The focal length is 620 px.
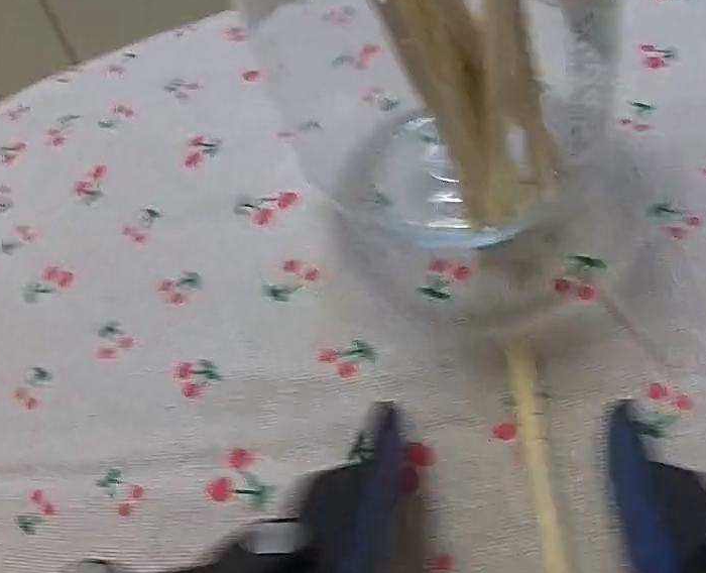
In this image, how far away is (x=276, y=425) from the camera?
0.472ft

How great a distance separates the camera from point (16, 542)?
0.14m

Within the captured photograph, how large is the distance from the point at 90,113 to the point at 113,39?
0.88m

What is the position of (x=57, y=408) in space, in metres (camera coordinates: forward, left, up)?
(0.163, 0.087, -0.034)

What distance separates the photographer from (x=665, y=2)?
7.57 inches

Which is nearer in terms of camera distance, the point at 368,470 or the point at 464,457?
the point at 368,470

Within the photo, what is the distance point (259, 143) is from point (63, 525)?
131mm

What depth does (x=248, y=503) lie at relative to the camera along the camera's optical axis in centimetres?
13.4

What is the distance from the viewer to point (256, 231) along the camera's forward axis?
179 mm

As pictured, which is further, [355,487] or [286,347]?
[286,347]

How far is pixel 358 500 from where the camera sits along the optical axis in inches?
3.63

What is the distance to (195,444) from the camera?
0.15 m

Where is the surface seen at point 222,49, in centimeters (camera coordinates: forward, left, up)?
(24.0, 5.7, 9.5)

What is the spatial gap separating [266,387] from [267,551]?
0.07 meters

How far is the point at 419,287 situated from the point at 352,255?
2.2 centimetres

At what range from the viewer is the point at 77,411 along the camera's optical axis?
0.528 feet

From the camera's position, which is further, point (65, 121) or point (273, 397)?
point (65, 121)

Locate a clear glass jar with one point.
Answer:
(424, 30)
